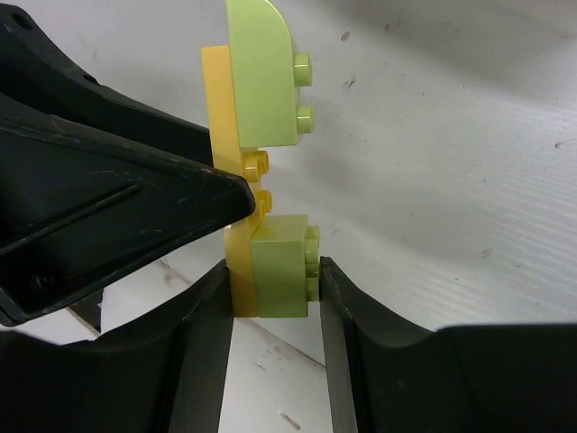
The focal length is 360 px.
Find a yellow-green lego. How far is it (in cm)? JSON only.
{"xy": [269, 72], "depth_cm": 11.2}
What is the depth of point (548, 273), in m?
0.171
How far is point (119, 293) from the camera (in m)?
0.359
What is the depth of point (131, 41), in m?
0.298
